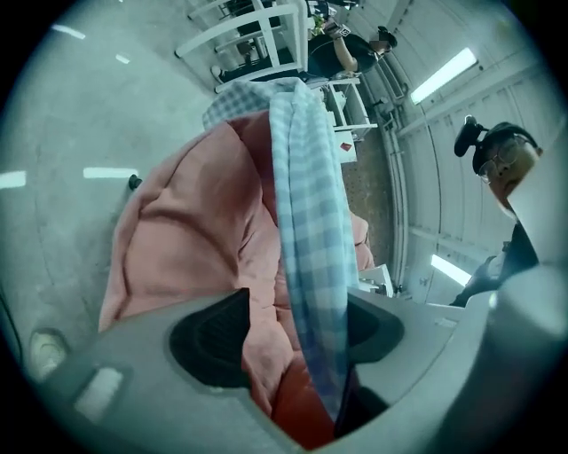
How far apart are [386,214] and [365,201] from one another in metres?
0.601

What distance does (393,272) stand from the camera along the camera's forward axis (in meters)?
2.639

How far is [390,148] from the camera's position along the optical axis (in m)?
2.078

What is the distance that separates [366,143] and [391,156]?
1.970ft

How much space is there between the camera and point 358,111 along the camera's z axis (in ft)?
5.934

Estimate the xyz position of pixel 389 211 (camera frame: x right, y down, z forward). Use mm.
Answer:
(2282, -250, 2536)

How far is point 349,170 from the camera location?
250.8 centimetres

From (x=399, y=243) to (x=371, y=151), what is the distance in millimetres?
2067

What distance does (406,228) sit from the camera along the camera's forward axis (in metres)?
2.161

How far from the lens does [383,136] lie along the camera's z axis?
85.24 inches

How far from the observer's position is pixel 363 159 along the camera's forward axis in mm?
2417

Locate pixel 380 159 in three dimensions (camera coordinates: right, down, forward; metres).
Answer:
(2.011, -1.360, 2.358)

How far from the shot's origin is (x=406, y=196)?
206.6cm

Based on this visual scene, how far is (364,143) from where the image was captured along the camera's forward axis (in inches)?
92.26

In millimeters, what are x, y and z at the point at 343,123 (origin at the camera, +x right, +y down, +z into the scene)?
(920, -1601, 1776)

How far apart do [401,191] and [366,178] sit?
74.1 centimetres

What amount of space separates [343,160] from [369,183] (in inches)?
40.43

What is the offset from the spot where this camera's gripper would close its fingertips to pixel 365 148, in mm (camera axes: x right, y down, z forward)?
(1654, -1614, 2254)

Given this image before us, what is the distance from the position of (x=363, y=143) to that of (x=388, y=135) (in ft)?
1.786
